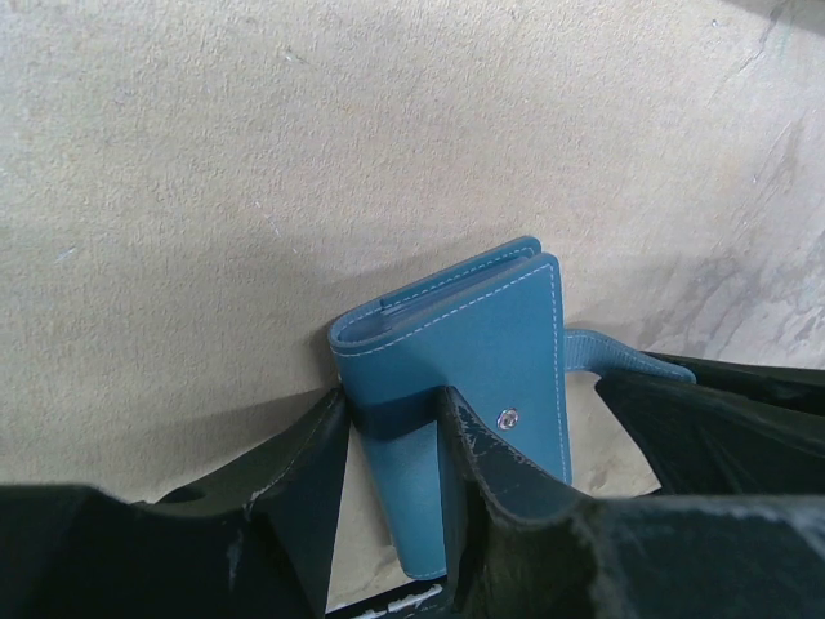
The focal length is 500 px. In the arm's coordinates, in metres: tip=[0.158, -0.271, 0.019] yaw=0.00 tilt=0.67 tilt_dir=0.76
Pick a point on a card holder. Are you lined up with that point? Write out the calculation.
Card holder: at (469, 338)
Where the gripper would land if lowered vertically: (391, 398)
Error right in the image ~ 0.021 m
Error up in the image ~ 0.018 m
Image right, in the arm's axes = (cos(yaw), sin(yaw)) = (cos(0.00), sin(0.00)) = (1.000, 0.000)
Image up, in the arm's axes = (-sin(yaw), cos(yaw)) = (0.000, 1.000)
Move = error right * image right + error up * image up = 0.021 * (1.000, 0.000) + 0.018 * (0.000, 1.000) = (0.021, 0.018) m
Target = tip + move = (0.158, -0.271) + (0.021, 0.018) = (0.179, -0.253) m
Distance to move = sqrt(0.021**2 + 0.018**2) = 0.028 m
Lined up (within 0.02 m)? 0.028 >= 0.02, so no
